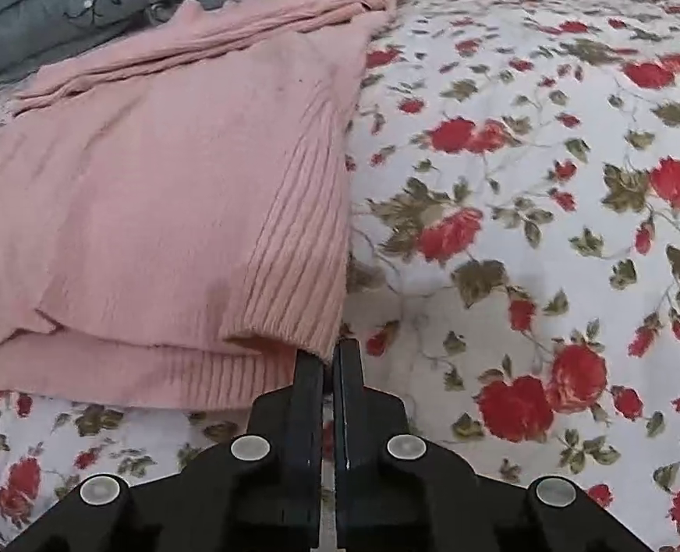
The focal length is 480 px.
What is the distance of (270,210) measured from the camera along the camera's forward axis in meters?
0.154

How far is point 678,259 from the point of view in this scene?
12.5cm

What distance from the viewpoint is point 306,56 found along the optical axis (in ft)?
0.796

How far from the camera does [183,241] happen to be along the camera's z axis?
0.540ft

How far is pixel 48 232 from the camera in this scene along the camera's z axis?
0.190 meters

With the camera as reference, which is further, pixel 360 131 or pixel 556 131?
pixel 360 131

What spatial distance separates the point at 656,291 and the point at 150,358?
17.0 cm

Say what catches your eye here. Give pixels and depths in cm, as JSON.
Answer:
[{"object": "sweater", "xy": [132, 207], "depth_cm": 18.3}]

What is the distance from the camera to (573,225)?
0.138 m

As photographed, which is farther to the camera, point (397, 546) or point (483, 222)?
point (483, 222)

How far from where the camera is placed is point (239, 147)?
188mm

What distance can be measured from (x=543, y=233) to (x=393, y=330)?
0.055 m

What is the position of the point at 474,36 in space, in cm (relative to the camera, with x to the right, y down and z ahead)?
(7.0, -12.1, 21.7)

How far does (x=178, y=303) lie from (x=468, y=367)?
0.094 metres

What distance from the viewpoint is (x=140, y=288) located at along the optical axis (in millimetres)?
161

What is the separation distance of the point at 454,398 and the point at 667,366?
0.216 feet

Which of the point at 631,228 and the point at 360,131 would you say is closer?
the point at 631,228

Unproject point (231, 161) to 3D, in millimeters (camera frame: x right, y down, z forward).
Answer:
(-43, -45, 184)
